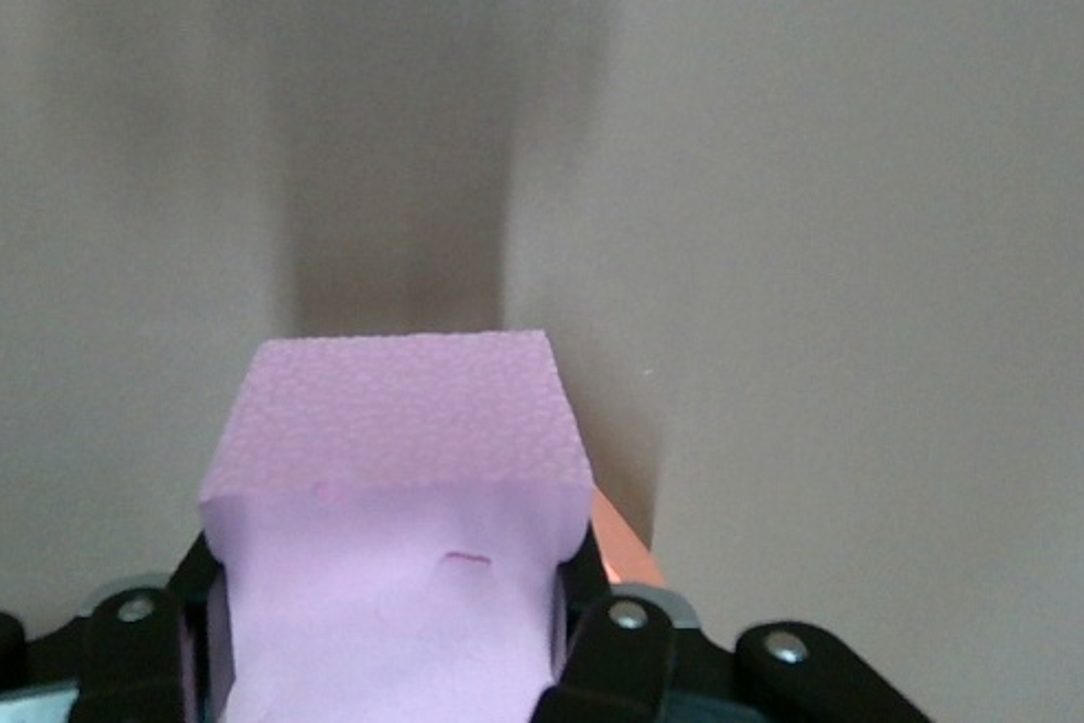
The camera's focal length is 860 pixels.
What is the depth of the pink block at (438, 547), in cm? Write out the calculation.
Physical span ~ 5.5 cm
Opposite edges: (216, 556), (577, 543)
Span in pixels = sqrt((577 - 216)**2 + (556 - 543)**2) = 361 px
Depth = focal length * physical span / span in pixels = 860 * 5.5 / 361 = 13.1 cm
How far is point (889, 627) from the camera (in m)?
0.285
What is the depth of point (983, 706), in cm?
29.7
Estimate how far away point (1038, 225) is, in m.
0.254
